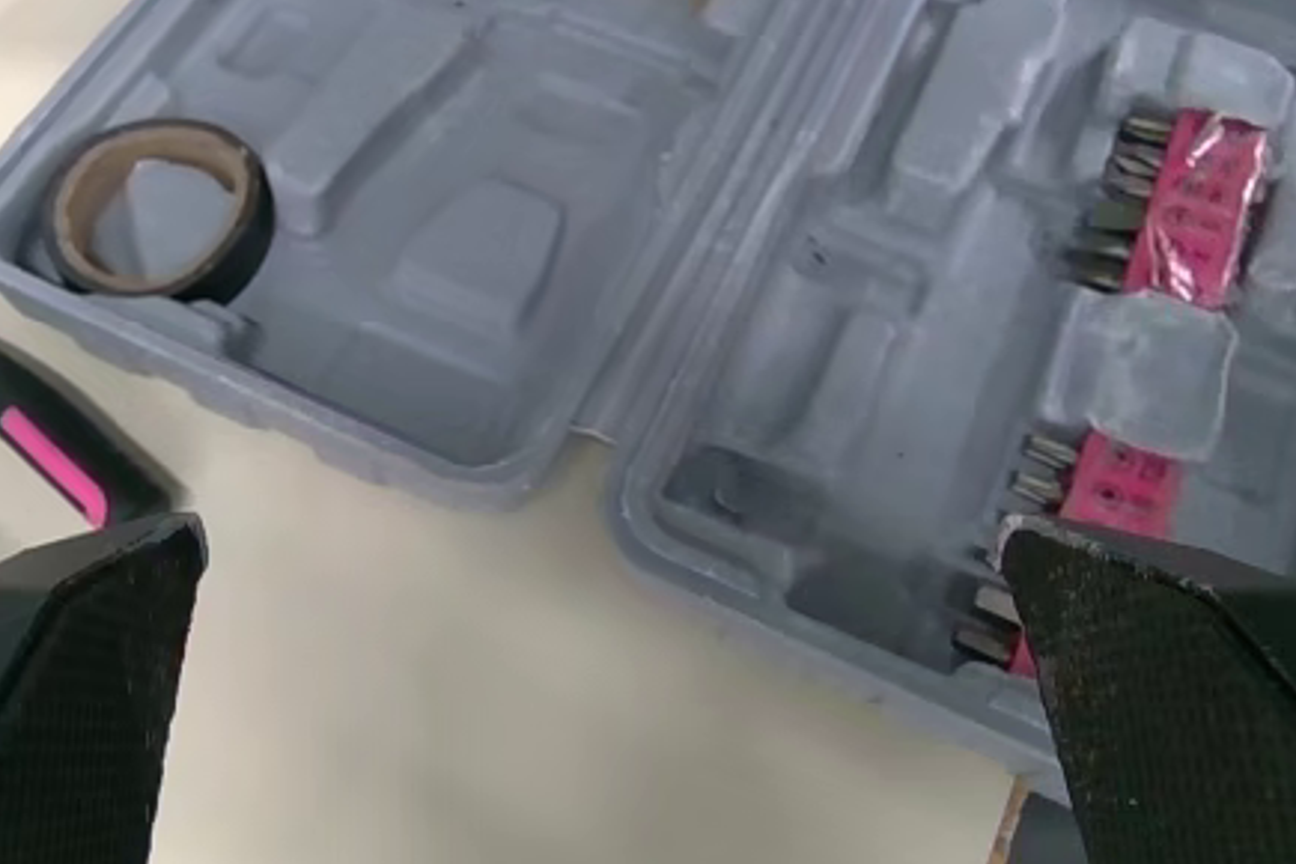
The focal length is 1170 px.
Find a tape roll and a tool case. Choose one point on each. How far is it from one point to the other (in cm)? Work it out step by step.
Tape roll: pixel (210, 150), depth ≈ 22.5 cm
Tool case: pixel (680, 114), depth ≈ 23.3 cm
Gap in the image plane ≈ 9.3 cm
Depth gap = 23.3 - 22.5 = 0.8 cm
Straight-line distance = sqrt(gap in the image plane^2 + depth gap^2) = sqrt(9.3^2 + 0.8^2) = 9.3 cm
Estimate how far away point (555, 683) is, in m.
0.187
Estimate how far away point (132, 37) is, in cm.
23.5
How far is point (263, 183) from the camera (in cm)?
22.2
